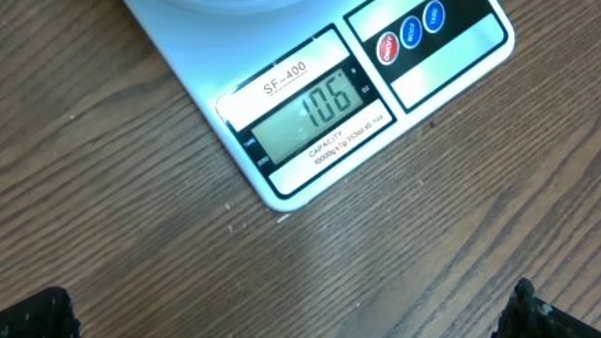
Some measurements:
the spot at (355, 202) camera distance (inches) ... 9
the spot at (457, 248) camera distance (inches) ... 9
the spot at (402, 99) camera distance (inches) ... 8
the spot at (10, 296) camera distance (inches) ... 8
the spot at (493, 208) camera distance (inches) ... 9
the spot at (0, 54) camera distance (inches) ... 8
